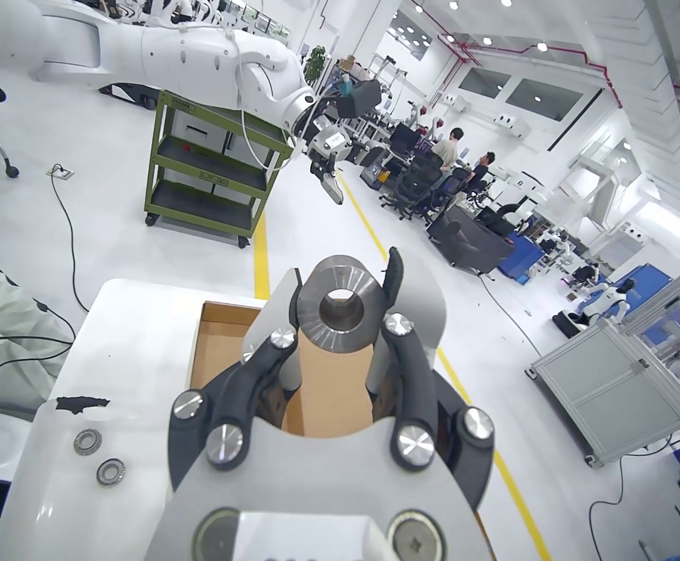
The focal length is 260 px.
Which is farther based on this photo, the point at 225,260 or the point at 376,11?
the point at 376,11

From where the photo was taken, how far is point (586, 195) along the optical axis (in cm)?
502.3

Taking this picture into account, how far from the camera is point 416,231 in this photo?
4.10 m

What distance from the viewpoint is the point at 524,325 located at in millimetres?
3515

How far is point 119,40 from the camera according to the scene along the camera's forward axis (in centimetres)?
32.5

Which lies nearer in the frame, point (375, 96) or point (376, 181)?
point (375, 96)

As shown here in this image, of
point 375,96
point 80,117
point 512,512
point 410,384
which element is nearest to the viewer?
point 410,384

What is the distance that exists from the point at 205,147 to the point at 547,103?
7.59 m

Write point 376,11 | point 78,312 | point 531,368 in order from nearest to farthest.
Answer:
point 78,312, point 531,368, point 376,11

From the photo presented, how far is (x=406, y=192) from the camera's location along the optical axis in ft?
13.11

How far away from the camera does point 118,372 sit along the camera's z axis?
1.529 feet

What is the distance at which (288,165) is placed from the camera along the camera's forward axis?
3383 mm

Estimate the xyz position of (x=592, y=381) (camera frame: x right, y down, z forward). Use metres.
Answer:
(2.401, 1.007, 2.098)

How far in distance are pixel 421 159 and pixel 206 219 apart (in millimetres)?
3435

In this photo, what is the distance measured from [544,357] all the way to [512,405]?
2.681 feet

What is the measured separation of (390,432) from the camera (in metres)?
0.06

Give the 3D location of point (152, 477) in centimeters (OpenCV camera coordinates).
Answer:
(-28.2, 32.9, 38.2)

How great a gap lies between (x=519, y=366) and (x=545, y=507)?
1.43 meters

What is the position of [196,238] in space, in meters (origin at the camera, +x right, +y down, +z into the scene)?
(-0.880, -0.216, 1.673)

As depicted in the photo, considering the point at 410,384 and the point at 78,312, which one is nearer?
the point at 410,384

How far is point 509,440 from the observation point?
1792 mm

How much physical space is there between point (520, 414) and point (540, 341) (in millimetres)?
1879

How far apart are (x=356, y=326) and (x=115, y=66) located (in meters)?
0.52
